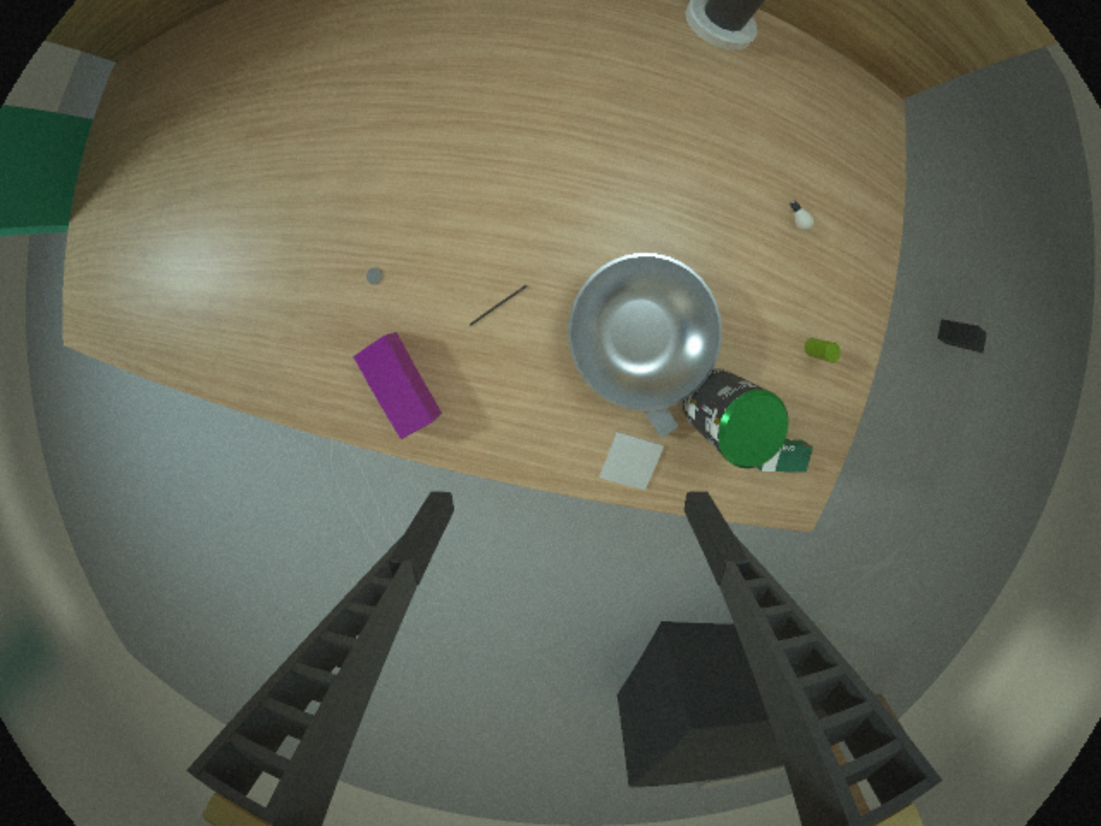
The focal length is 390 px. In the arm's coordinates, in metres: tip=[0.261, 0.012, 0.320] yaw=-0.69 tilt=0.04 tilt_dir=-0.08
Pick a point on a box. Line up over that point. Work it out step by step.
Box: at (790, 458)
Where the gripper would land: (559, 362)
Gap right in the picture: about 0.278 m
Gap up in the picture: about -0.109 m
Picture right, in the arm's axes = (cos(yaw), sin(yaw)) = (cos(-0.69), sin(-0.69)) = (0.771, -0.637)
Picture up, in the arm's axes = (-sin(yaw), cos(yaw)) = (0.637, 0.771)
Move = gap right * picture right + gap up * picture up = 0.278 * (0.771, -0.637) + (-0.109) * (0.637, 0.771) = (0.145, -0.261) m
Target = tip + move = (0.261, 0.012) + (0.145, -0.261) = (0.406, -0.249) m
Length of the move = sqrt(0.145^2 + (-0.261)^2) = 0.299 m
Lined up to begin with (within 0.02 m)? 0.299 >= 0.02, so no
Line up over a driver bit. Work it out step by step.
Driver bit: at (499, 303)
Where the gripper would land: (559, 362)
Gap right in the picture: about -0.060 m
Gap up in the picture: about 0.063 m
Picture right, in the arm's axes = (cos(yaw), sin(yaw)) = (cos(-0.69), sin(-0.69)) = (0.771, -0.637)
Picture up, in the arm's axes = (-sin(yaw), cos(yaw)) = (0.637, 0.771)
Move = gap right * picture right + gap up * picture up = -0.060 * (0.771, -0.637) + 0.063 * (0.637, 0.771) = (-0.006, 0.087) m
Target = tip + move = (0.261, 0.012) + (-0.006, 0.087) = (0.255, 0.099) m
Length of the move = sqrt((-0.006)^2 + 0.087^2) = 0.087 m
Lined up to begin with (within 0.02 m)? 0.087 >= 0.02, so no
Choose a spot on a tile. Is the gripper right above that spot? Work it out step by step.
Tile: at (630, 460)
Where the gripper would land: (559, 362)
Gap right in the picture: about 0.078 m
Gap up in the picture: about -0.110 m
Picture right, in the arm's axes = (cos(yaw), sin(yaw)) = (cos(-0.69), sin(-0.69)) = (0.771, -0.637)
Picture up, in the arm's axes = (-sin(yaw), cos(yaw)) = (0.637, 0.771)
Move = gap right * picture right + gap up * picture up = 0.078 * (0.771, -0.637) + (-0.110) * (0.637, 0.771) = (-0.010, -0.134) m
Target = tip + move = (0.261, 0.012) + (-0.010, -0.134) = (0.251, -0.122) m
Length of the move = sqrt((-0.010)^2 + (-0.134)^2) = 0.134 m
Lined up (within 0.02 m)? 0.134 >= 0.02, so no
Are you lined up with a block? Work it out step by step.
Block: at (661, 420)
Where the gripper would land: (559, 362)
Gap right in the picture: about 0.108 m
Gap up in the picture: about -0.060 m
Picture right, in the arm's axes = (cos(yaw), sin(yaw)) = (cos(-0.69), sin(-0.69)) = (0.771, -0.637)
Picture up, in the arm's axes = (-sin(yaw), cos(yaw)) = (0.637, 0.771)
Move = gap right * picture right + gap up * picture up = 0.108 * (0.771, -0.637) + (-0.060) * (0.637, 0.771) = (0.045, -0.115) m
Target = tip + move = (0.261, 0.012) + (0.045, -0.115) = (0.306, -0.103) m
Length of the move = sqrt(0.045^2 + (-0.115)^2) = 0.123 m
Lined up (within 0.02 m)? 0.123 >= 0.02, so no
